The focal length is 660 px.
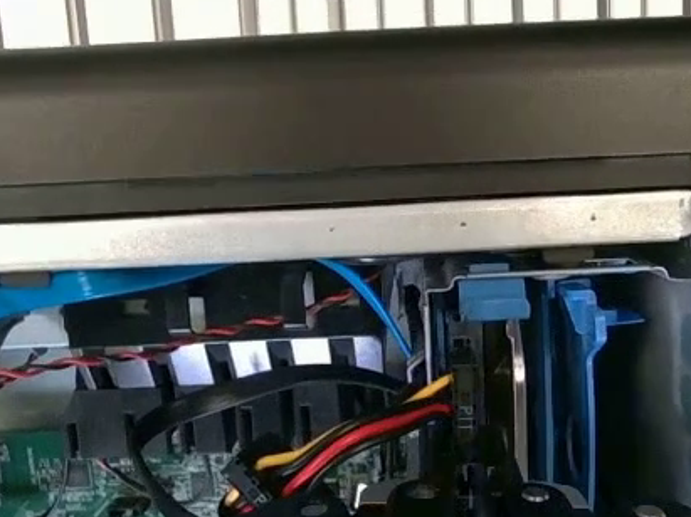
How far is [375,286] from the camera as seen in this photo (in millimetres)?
210

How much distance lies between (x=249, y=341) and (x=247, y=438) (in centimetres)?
4.3

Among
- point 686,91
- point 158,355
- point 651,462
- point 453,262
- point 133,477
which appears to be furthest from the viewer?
point 133,477

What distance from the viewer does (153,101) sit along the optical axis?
0.470 ft

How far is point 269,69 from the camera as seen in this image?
142mm

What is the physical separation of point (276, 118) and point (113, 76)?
0.036 meters

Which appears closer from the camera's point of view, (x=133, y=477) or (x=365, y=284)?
(x=365, y=284)

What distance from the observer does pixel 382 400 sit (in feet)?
0.755

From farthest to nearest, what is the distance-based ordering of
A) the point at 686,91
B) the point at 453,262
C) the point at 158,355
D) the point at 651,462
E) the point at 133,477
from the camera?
the point at 133,477 → the point at 158,355 → the point at 651,462 → the point at 453,262 → the point at 686,91

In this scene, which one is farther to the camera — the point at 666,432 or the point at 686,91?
the point at 666,432

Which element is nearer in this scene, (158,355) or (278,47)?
(278,47)

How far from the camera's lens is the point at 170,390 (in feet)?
0.773

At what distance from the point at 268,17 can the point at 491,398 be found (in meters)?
0.221

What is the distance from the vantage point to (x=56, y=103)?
0.478 ft

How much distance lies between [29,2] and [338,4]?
0.471 ft

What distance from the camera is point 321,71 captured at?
14.0 centimetres

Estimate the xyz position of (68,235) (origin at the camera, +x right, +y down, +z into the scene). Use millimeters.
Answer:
(-60, -5, 151)

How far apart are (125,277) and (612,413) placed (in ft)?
0.496

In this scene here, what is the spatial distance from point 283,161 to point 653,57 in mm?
81

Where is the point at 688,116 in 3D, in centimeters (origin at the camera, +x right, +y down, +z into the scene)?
(7.2, -3.0, 13.2)

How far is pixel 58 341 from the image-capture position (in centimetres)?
23.1

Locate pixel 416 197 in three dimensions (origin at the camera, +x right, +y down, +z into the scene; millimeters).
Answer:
(15, -13, 141)

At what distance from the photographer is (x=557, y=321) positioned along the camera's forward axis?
7.74 inches
